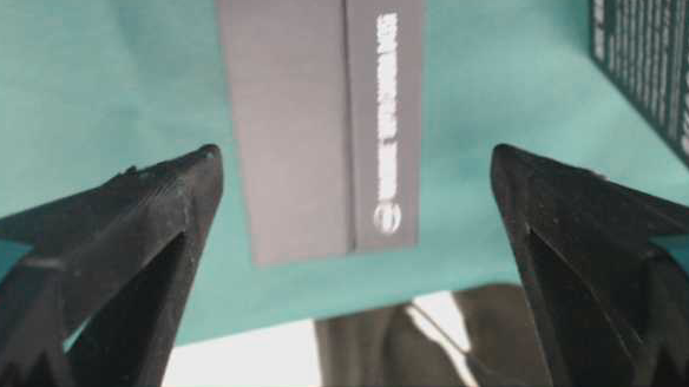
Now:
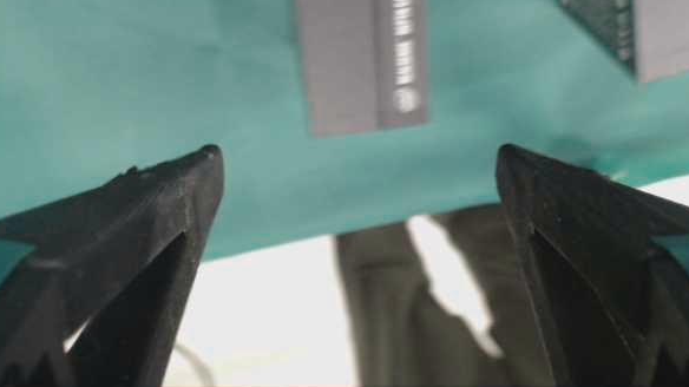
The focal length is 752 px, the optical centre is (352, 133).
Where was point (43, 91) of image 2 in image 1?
out of view
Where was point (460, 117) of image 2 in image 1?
[458, 189]
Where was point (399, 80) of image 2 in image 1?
[380, 195]
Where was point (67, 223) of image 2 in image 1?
on the gripper
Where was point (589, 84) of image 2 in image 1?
[621, 149]
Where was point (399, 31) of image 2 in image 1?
[381, 132]
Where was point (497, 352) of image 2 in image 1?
[481, 383]
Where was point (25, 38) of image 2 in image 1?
out of view
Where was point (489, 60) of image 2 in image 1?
[497, 122]
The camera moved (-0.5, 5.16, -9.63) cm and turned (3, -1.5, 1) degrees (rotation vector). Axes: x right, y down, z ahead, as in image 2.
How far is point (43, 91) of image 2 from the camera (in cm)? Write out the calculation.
Match in image 1: out of view, so can't triangulate
Depth by eye: about 38.8 cm
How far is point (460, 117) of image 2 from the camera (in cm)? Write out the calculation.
Match in image 1: (458, 189)
Lens distortion: small
With the camera's turn undone = (458, 189) rotated by (-3, 1.5, -1) degrees = (480, 227)
Disparity in y = 227 - 117 = 110 px
Pixels from centre = 227 - 133 = 94 px
Depth = (focal length * move down - pixels from centre * move ahead) / disparity = (752 * 5.16 - 94 * (-9.63)) / 110 = (3880.32 - (-905.22)) / 110 = 4785.54 / 110 = 43.5 cm
